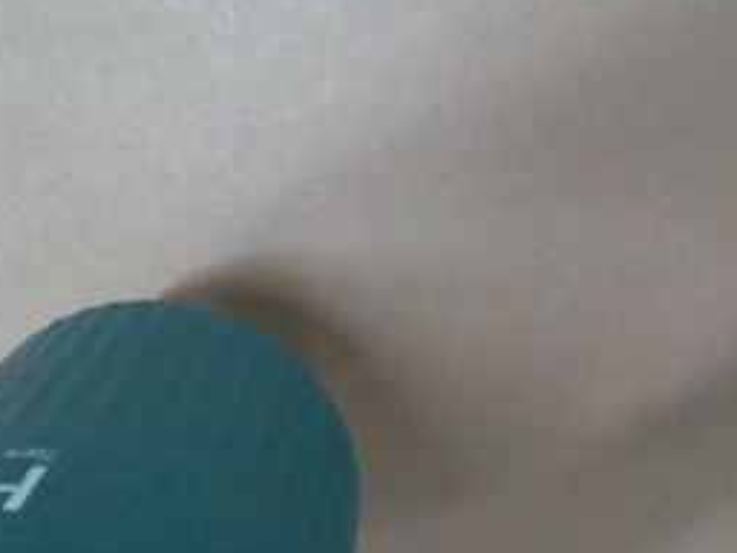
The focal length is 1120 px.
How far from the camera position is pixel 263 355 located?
0.181 metres

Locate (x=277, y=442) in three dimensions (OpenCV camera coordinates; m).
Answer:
(-0.013, 0.025, 0.164)

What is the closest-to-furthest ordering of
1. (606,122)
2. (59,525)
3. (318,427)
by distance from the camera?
(59,525) → (318,427) → (606,122)

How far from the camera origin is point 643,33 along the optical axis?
20.8 cm

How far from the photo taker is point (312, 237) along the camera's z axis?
0.228 m

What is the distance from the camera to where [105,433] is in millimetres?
143

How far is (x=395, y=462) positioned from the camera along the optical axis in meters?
0.237

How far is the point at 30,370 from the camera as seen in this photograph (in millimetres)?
163

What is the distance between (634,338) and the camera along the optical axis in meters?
0.222

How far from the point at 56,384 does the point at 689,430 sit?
13.0 centimetres

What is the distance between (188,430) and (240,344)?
32 millimetres

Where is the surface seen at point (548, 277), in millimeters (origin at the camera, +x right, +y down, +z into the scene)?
(36, 1, 222)

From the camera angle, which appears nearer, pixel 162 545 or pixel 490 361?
pixel 162 545

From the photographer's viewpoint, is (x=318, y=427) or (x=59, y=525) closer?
(x=59, y=525)

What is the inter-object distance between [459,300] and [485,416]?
25 millimetres

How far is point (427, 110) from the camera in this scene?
0.717 ft

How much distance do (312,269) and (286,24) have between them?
0.160ft

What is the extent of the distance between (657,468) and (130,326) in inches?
4.51

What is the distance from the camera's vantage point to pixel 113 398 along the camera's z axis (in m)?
0.151

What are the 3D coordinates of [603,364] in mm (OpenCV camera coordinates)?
(48, 18, 224)

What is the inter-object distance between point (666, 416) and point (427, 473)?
2.03 inches

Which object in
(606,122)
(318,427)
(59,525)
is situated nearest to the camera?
(59,525)
